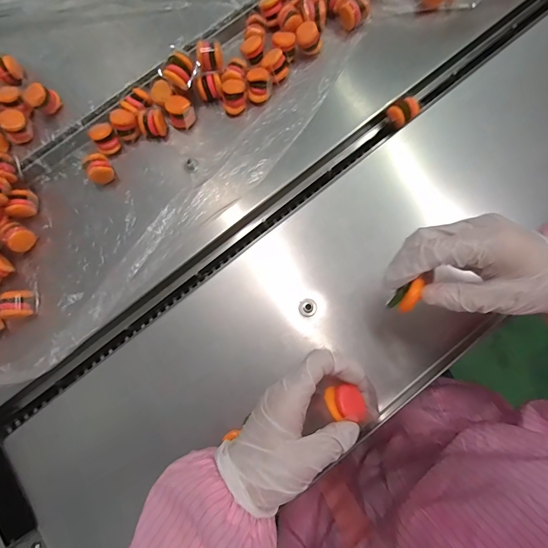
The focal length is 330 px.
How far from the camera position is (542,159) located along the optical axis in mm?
1362

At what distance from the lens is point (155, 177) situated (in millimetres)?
416

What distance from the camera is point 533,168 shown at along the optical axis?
142.9cm

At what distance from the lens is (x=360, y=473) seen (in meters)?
0.395

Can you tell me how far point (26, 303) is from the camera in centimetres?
37.8

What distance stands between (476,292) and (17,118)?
0.516 meters

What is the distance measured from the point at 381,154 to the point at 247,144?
166.7 centimetres

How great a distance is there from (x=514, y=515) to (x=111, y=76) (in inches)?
23.45

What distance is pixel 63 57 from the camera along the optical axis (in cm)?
43.4

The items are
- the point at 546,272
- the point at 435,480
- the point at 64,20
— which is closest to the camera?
the point at 546,272

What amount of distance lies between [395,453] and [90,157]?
52.0 centimetres

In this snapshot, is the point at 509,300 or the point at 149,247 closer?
the point at 509,300

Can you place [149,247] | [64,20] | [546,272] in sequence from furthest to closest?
1. [64,20]
2. [149,247]
3. [546,272]

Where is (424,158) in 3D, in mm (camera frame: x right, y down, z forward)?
(828, -637, 1807)

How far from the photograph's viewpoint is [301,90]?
425mm

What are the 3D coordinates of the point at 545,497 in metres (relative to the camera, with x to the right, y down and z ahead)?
(0.175, 0.144, 0.211)

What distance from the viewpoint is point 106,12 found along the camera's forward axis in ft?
1.447

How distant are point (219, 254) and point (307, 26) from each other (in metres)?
0.306

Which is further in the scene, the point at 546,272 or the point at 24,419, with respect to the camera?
the point at 24,419

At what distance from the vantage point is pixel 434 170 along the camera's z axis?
1836 millimetres

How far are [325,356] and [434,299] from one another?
0.087 meters

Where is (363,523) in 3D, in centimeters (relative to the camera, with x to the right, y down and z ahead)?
(9.4, 26.2, 34.6)
